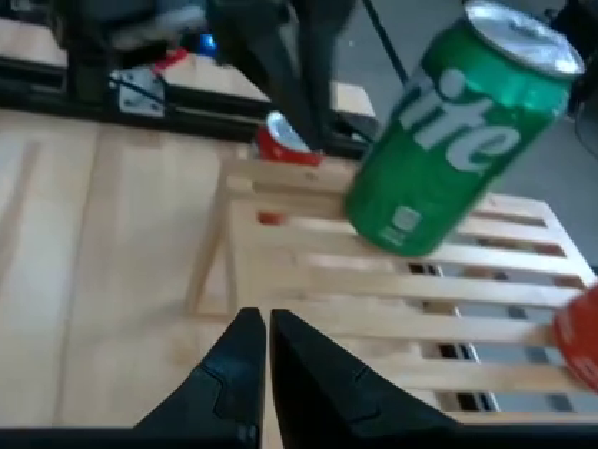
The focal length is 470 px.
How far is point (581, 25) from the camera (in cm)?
277.2
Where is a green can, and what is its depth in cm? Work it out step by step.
Pixel: (449, 129)
Endpoints: (406, 84), (501, 172)
Size in the image = √((501 − 406)² + (172 − 84)²) = 129 px
Actual size ≈ 6.4 cm
Depth = focal length × actual size / size in the image = 470 × 6.4 / 129 = 23.3 cm
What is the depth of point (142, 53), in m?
0.25
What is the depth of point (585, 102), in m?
2.95
